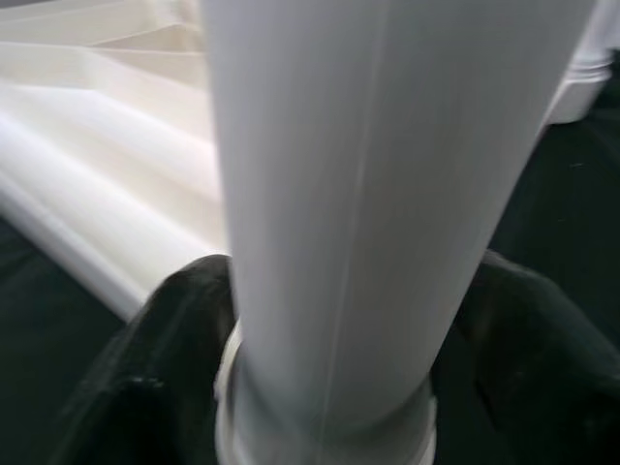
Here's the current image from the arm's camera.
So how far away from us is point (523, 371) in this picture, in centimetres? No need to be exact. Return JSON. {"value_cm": 6}
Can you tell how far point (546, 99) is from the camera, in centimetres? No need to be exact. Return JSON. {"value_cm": 7}
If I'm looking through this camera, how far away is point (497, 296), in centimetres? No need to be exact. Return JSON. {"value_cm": 7}
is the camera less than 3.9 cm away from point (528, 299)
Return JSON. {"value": false}
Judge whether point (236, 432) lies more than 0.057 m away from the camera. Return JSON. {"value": true}
